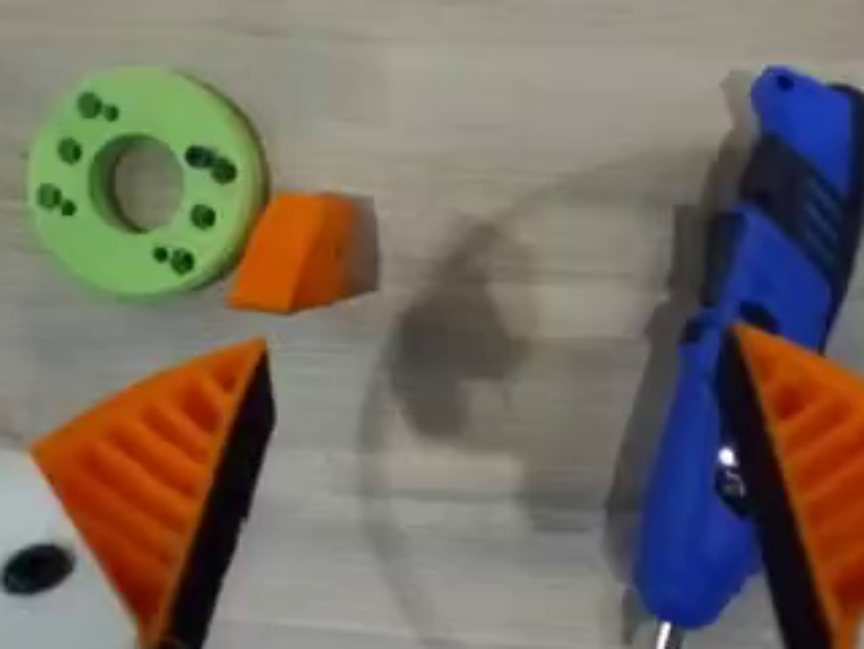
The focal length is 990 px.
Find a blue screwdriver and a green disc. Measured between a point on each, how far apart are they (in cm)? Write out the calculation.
Blue screwdriver: at (787, 232), depth: about 34.4 cm
Green disc: at (133, 106), depth: about 37.2 cm
Offset across the image: about 24.3 cm
Depth offset = 37.2 - 34.4 = 2.8 cm
Total distance = sqrt(offset across the image^2 + depth offset^2) = sqrt(24.3^2 + 2.8^2) = 24.5 cm
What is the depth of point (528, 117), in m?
0.383
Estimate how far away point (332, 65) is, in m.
0.387
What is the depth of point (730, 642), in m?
0.391
